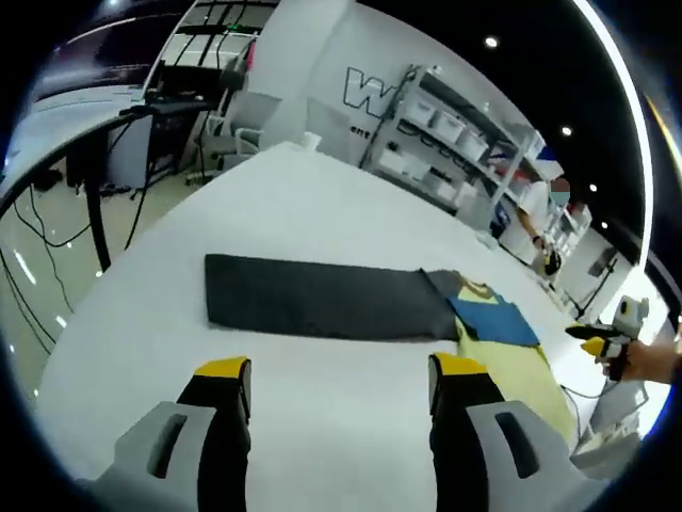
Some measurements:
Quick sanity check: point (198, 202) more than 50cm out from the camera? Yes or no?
no

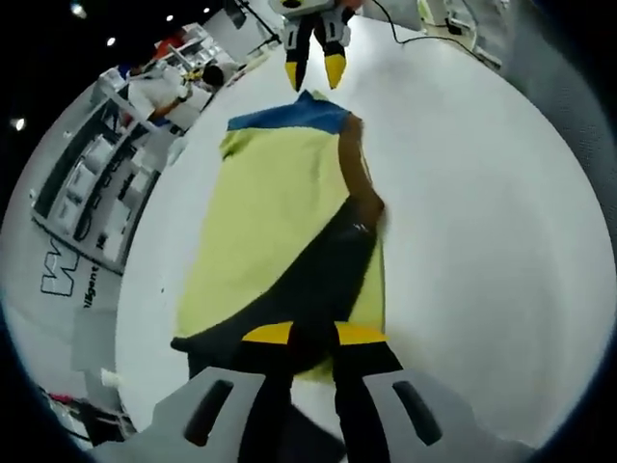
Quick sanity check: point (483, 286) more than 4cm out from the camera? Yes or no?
yes

